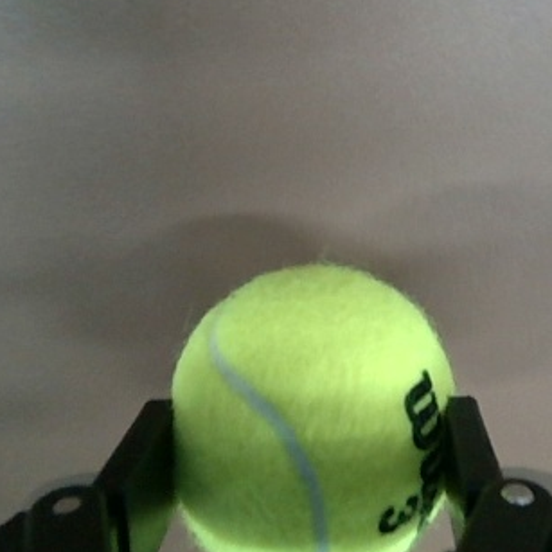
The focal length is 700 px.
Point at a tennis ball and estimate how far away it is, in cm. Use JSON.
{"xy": [311, 425], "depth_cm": 12.6}
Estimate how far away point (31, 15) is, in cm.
18.8
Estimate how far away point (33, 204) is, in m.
0.21
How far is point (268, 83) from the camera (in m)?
0.20
